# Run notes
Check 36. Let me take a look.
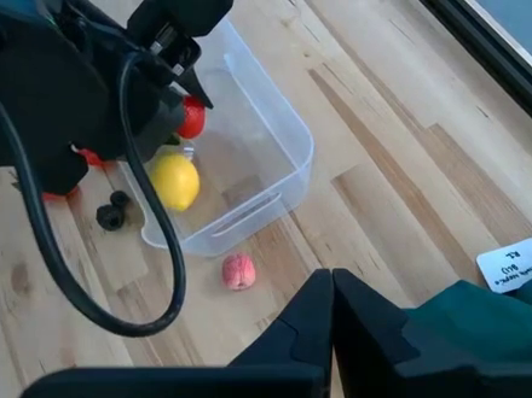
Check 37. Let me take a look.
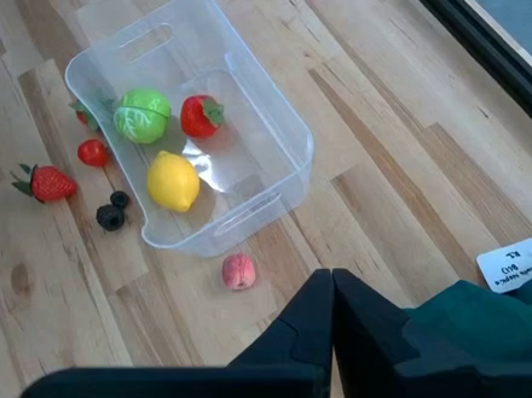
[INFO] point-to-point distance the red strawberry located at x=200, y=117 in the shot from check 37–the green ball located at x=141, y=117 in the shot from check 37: 5.4 centimetres
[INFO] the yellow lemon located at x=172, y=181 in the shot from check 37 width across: 4.8 centimetres
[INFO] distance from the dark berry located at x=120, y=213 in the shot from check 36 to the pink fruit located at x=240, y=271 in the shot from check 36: 13.0 centimetres
